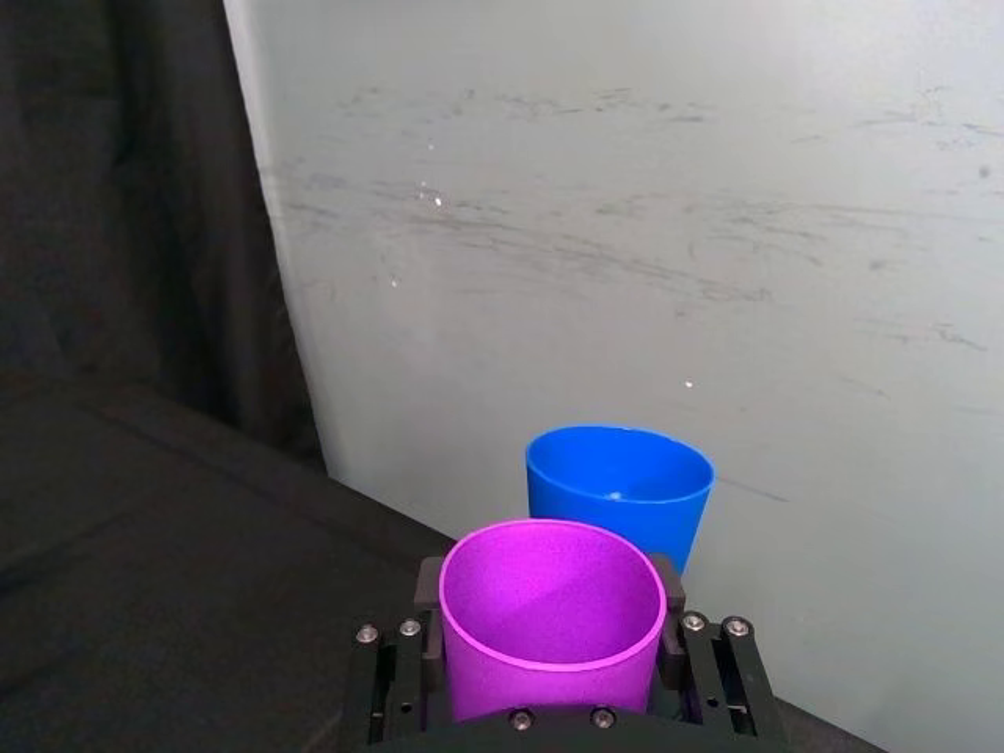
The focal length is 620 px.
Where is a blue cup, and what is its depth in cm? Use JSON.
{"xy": [632, 482], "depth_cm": 24.4}
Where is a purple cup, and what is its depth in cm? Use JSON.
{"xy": [552, 604], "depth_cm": 16.6}
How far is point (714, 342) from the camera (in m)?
0.56
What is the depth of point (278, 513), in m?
0.47
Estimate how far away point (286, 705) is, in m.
0.32
